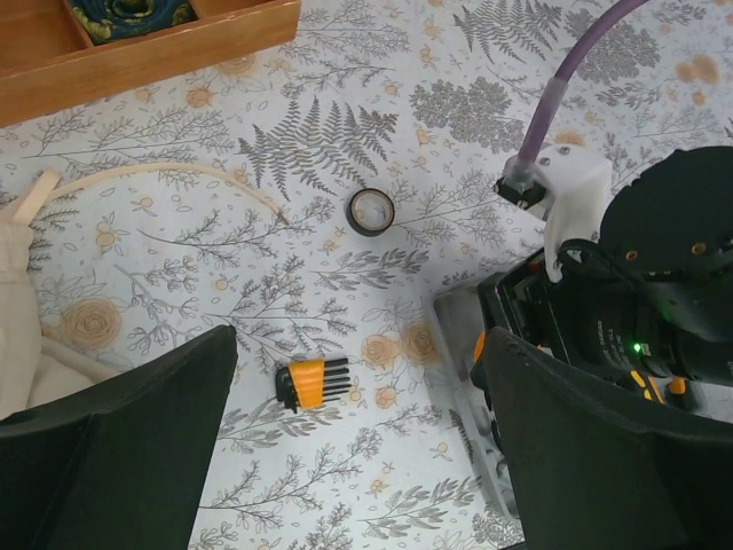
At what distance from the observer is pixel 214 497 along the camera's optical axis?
321 millimetres

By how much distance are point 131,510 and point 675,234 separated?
0.591 ft

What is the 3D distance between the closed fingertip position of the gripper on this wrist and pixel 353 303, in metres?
0.23

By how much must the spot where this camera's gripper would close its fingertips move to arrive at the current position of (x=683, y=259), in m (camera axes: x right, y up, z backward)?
(0.111, 0.026, -0.001)

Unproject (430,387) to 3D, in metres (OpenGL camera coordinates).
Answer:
(0.052, -0.092, -0.384)

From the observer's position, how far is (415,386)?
38.1 cm

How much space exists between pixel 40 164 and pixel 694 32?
0.78 metres

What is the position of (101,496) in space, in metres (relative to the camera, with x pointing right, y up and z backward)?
(-0.045, -0.036, -0.074)

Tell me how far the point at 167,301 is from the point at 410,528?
0.26 m

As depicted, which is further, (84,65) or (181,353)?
(84,65)

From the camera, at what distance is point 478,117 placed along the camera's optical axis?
465mm

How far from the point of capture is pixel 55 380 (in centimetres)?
29.0

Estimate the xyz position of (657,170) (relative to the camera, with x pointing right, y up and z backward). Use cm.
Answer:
(11.3, 4.3, -17.2)

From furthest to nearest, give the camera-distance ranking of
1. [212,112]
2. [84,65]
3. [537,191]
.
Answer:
[212,112], [84,65], [537,191]

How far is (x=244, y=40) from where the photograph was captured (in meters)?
0.39

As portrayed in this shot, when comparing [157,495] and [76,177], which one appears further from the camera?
[76,177]

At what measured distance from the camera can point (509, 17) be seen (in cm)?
51.1

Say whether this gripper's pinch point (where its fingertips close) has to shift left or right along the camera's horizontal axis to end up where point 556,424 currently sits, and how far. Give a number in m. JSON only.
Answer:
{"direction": "right", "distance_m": 0.044}

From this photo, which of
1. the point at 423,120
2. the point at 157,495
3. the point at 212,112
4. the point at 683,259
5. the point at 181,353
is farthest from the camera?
the point at 423,120

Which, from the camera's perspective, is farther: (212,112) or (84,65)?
(212,112)

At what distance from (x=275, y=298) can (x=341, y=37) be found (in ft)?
0.89

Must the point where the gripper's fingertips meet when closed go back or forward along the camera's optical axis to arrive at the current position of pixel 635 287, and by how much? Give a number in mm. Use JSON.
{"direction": "forward", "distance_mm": 28}

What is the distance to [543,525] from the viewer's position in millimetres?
101

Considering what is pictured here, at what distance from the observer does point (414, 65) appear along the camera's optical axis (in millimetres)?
457

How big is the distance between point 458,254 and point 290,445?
0.735 feet

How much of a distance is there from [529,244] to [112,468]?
1.403ft

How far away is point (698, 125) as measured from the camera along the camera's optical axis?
0.56 m
